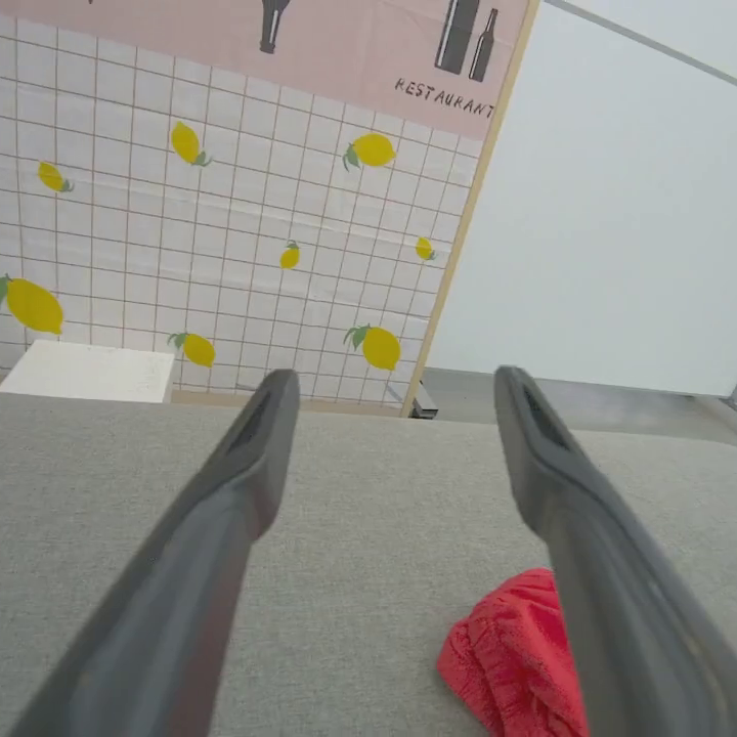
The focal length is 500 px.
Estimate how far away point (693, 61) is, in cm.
103.7
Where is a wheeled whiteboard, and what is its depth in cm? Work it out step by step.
Position in the image: (666, 185)
Edge pixels: (605, 384), (706, 73)
Apparent size = √((706 - 605)² + (384 - 73)²) = 327 px
Real size ≈ 76.2 cm
Distance from the camera = focal length × real size / apparent size = 500 × 76.2 / 327 = 116.5 cm
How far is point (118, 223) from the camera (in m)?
0.76
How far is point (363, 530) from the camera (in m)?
0.32
